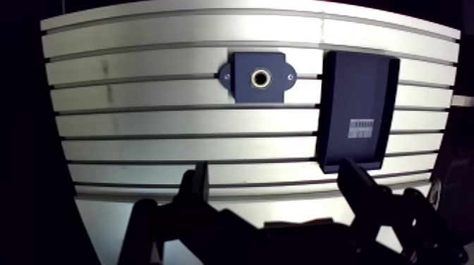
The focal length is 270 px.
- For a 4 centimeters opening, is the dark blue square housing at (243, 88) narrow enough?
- No
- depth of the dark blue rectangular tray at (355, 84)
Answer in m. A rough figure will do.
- 0.41 meters
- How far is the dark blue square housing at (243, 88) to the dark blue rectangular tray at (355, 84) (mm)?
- 192 millimeters
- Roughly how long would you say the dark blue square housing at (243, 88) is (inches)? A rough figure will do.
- 5 inches
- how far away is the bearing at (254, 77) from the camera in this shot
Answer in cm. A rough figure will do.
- 39 centimeters
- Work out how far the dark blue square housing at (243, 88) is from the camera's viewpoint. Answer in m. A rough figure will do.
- 0.39 meters
